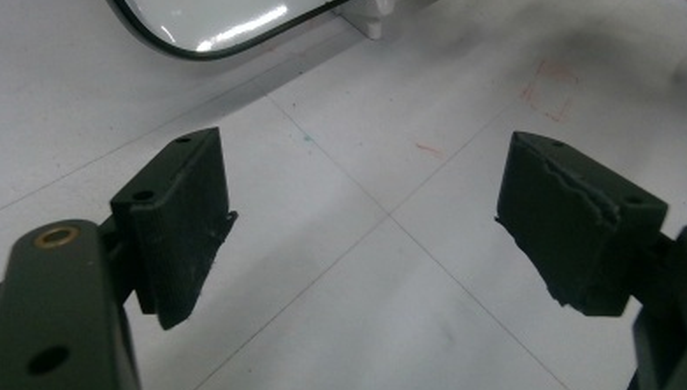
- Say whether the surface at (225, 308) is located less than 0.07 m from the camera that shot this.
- No.
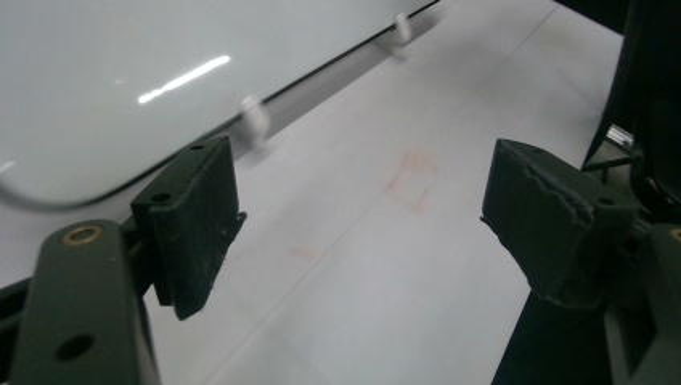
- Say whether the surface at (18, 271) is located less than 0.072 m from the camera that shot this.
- No.
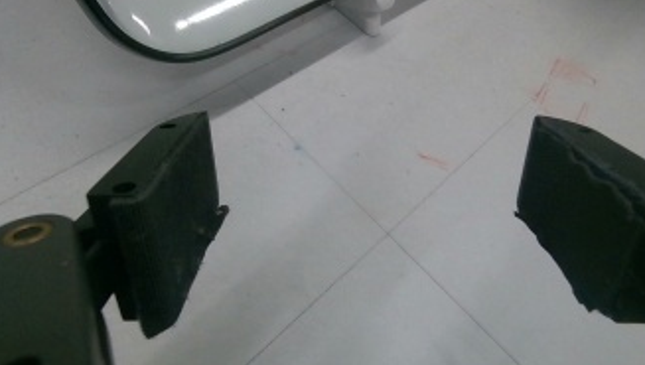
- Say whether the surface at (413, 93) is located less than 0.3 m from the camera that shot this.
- Yes.
